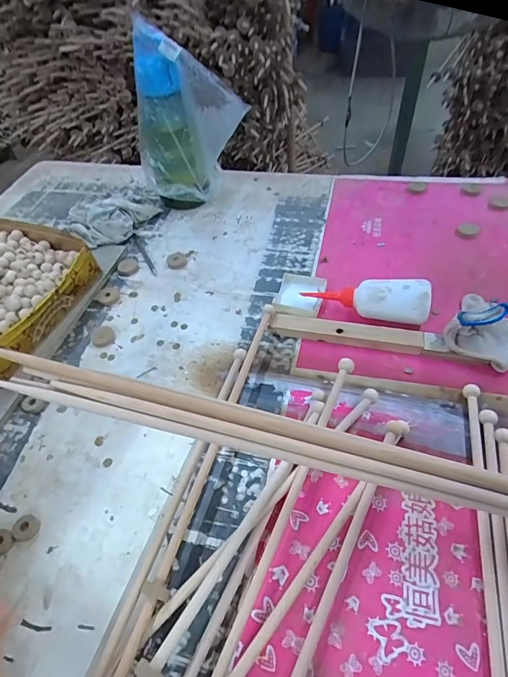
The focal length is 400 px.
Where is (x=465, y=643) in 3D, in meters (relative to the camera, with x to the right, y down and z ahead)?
(0.180, 0.260, 0.337)

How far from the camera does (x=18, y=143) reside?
2238 millimetres

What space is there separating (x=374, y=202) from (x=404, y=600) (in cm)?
64.8

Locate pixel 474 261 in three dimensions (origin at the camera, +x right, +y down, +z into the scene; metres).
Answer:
(0.361, -0.126, 0.652)

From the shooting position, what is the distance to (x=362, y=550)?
0.391 meters

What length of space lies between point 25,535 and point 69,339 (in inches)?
11.17

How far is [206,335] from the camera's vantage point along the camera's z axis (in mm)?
599

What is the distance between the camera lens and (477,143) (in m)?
1.392

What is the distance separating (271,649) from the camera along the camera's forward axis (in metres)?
0.348

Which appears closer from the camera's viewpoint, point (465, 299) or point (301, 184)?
point (465, 299)

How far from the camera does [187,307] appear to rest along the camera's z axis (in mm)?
643

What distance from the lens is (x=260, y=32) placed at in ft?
3.716

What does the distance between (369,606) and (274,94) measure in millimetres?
1226

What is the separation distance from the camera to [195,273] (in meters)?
0.695

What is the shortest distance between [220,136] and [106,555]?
26.44 inches

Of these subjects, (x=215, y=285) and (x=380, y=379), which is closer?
(x=380, y=379)

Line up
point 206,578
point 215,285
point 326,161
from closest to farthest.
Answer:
1. point 206,578
2. point 215,285
3. point 326,161

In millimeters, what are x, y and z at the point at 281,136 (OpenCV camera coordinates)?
(91, -671, 1329)

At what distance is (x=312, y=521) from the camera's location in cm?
41.4

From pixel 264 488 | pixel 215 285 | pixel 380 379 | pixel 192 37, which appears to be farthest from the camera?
pixel 192 37

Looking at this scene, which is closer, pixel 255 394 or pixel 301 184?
pixel 255 394

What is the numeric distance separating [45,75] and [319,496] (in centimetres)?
148.9

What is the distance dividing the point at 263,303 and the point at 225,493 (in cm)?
29.8
